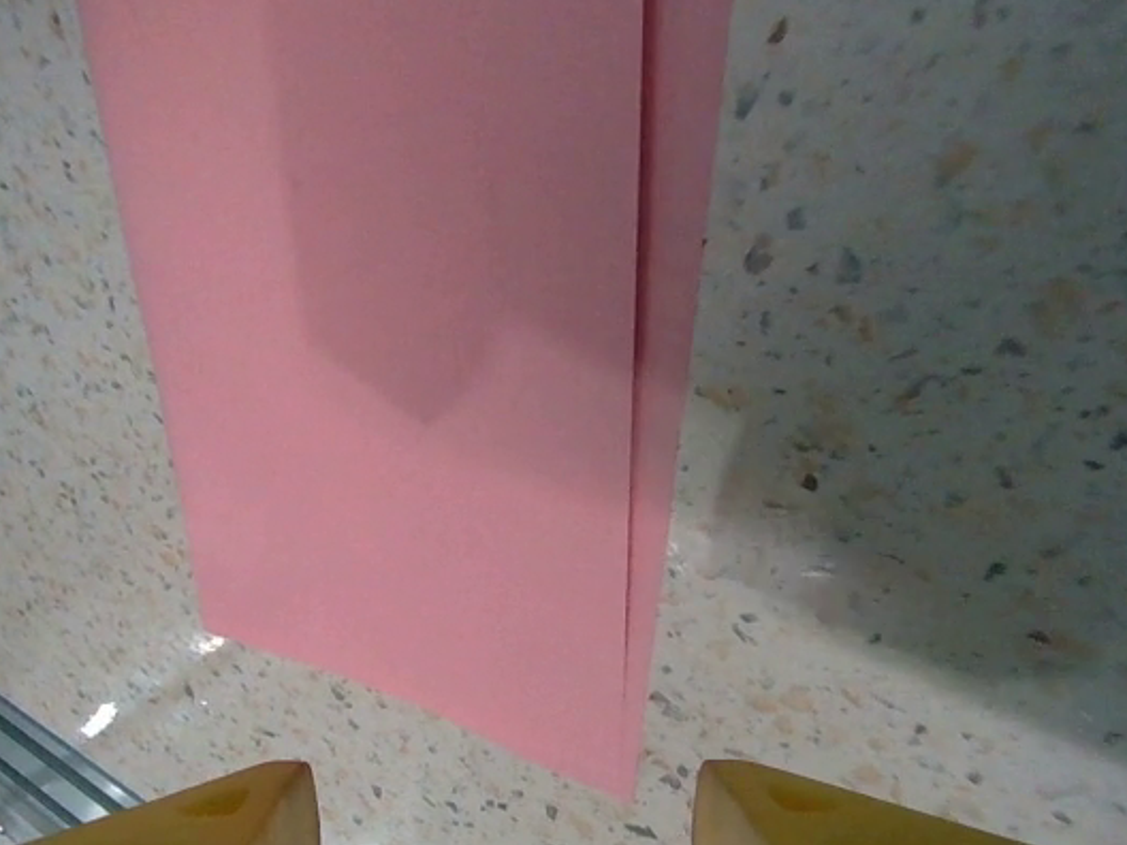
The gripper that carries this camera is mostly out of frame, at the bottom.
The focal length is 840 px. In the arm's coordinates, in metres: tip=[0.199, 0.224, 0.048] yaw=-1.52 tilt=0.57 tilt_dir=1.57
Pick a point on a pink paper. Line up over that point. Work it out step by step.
Pink paper: at (376, 171)
Where the gripper would land: (650, 632)
Gap right in the picture ≈ -0.045 m
Gap up in the picture ≈ 0.063 m
Picture right, in the arm's axes = (cos(yaw), sin(yaw)) = (cos(-1.52), sin(-1.52)) = (0.051, -0.999)
Picture up, in the arm's axes = (-sin(yaw), cos(yaw)) = (0.999, 0.051)
Move = gap right · picture right + gap up · picture up = -0.045 · (0.051, -0.999) + 0.063 · (0.999, 0.051) = (0.061, 0.048) m
Goal = tip + move = (0.199, 0.224) + (0.061, 0.048) = (0.260, 0.272) m
Length of the move = √(0.061² + 0.048²) = 0.078 m
Lined up to begin with (within 0.02 m)? 0.078 ≥ 0.02, so no
